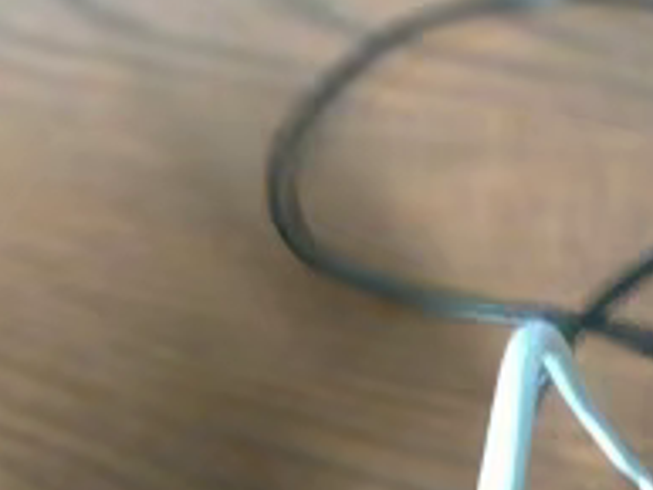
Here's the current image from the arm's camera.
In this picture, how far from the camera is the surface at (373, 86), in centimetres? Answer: I'd estimate 39.7 cm.
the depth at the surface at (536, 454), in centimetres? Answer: About 31.1 cm from the camera.
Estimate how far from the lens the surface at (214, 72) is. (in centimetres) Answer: I'd estimate 43.1 cm.
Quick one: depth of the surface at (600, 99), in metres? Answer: The surface at (600, 99) sits about 0.359 m away.
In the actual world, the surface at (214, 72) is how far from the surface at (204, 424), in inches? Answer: About 5.7 in.
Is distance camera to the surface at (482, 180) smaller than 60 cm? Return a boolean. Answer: True
